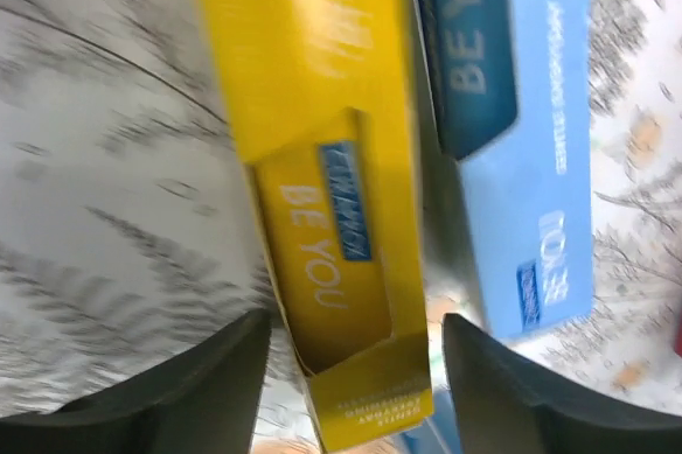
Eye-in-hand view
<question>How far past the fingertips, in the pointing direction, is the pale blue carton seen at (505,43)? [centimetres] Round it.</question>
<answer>1</answer>
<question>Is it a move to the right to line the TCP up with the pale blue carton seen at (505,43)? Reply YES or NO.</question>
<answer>YES</answer>
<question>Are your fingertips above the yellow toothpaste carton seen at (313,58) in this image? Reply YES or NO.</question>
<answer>NO</answer>
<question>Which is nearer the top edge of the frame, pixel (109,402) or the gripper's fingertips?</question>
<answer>the gripper's fingertips</answer>
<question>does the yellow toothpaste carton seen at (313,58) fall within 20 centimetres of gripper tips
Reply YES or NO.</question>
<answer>YES</answer>
